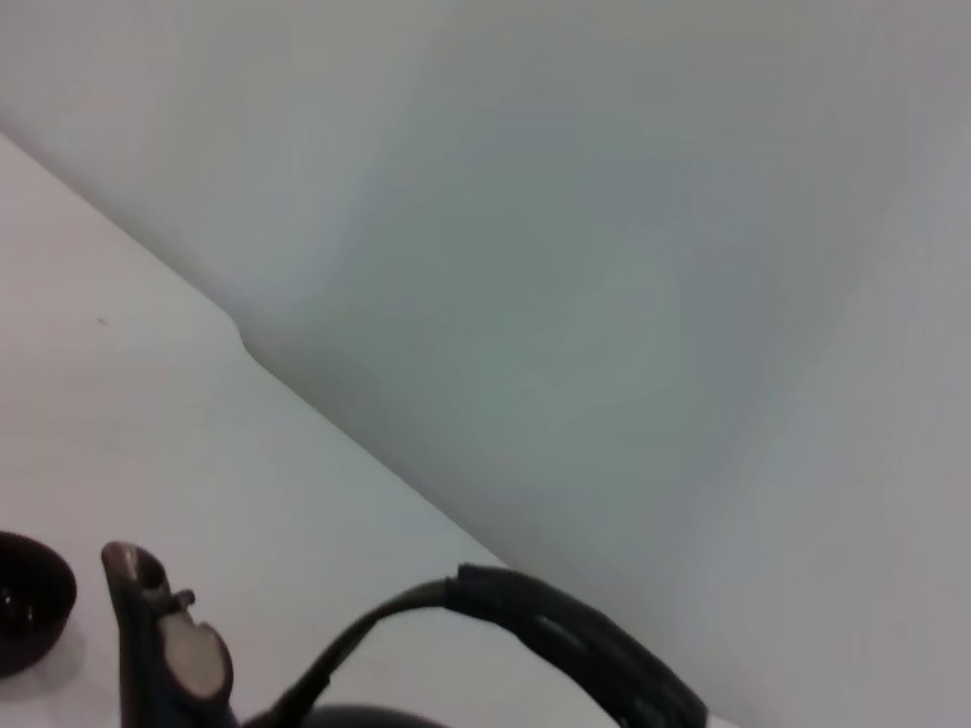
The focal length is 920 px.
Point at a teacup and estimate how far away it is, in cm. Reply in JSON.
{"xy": [31, 599], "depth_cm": 30.9}
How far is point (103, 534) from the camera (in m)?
0.378
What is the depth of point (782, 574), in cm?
45.6
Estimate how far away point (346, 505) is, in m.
0.478
